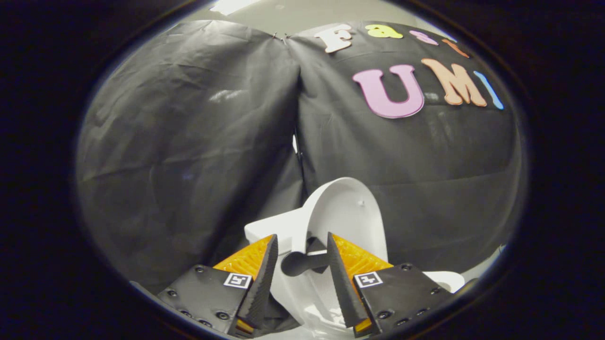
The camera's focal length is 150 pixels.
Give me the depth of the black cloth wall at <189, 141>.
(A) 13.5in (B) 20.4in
(A) 13.5in
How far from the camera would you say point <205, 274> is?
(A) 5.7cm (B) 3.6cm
(A) 5.7cm
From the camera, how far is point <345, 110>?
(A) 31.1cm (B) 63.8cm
(B) 63.8cm
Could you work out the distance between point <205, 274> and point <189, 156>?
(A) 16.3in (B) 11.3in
(A) 16.3in
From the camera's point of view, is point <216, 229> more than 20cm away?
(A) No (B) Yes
(B) Yes
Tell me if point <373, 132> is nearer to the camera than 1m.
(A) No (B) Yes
(B) Yes
